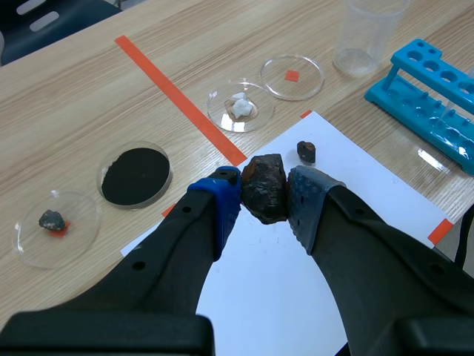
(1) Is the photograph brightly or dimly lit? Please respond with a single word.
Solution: Brightly
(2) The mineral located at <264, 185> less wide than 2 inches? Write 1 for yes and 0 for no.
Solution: 1
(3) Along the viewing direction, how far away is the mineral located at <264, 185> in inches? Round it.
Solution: 5 inches
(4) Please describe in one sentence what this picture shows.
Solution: A gripper with one blue-tipped finger and one grey-tipped finger holds a dark, rock-like piece above a white sheet of paper on a wooden table, surrounded by shallow round dishes, strips of orange tape, a clear cup and a blue rack.
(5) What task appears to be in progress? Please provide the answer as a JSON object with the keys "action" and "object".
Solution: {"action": "holding or moving with a gripper", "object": "dark rock-like piece"}
